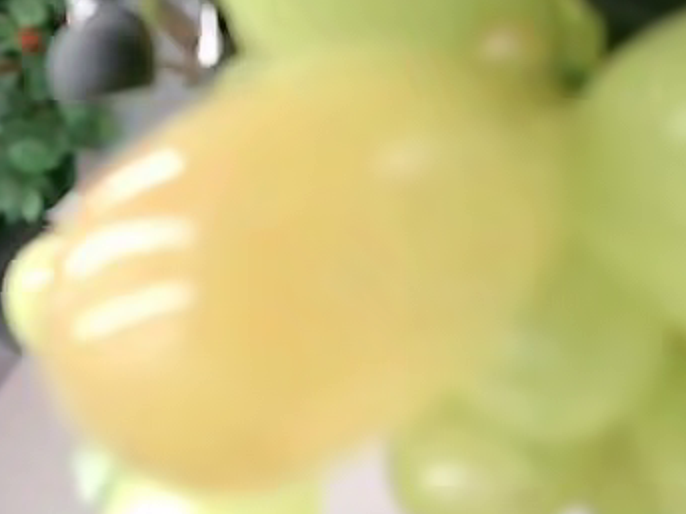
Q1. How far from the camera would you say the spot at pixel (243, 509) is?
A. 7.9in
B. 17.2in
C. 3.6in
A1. C.

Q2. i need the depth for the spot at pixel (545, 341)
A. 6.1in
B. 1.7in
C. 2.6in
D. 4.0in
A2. C.

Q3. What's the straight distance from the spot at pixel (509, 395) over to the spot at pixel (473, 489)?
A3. 0.6in

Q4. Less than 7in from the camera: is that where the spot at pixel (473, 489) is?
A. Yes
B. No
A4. A.

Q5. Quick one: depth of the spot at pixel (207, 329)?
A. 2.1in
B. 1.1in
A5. A.

